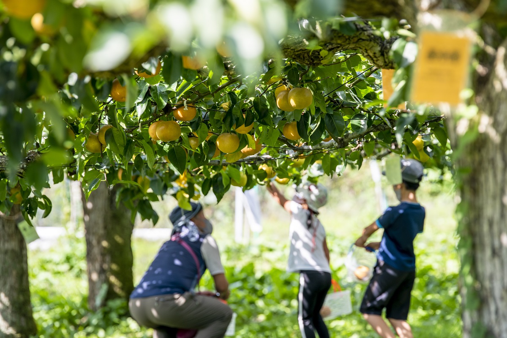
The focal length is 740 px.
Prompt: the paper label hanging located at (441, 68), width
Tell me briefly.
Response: My estimate is 0.22 meters.

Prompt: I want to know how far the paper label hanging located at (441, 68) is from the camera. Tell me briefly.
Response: Close to 2.95 meters.

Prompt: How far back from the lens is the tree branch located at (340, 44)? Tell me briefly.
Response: 3.38 meters, roughly.

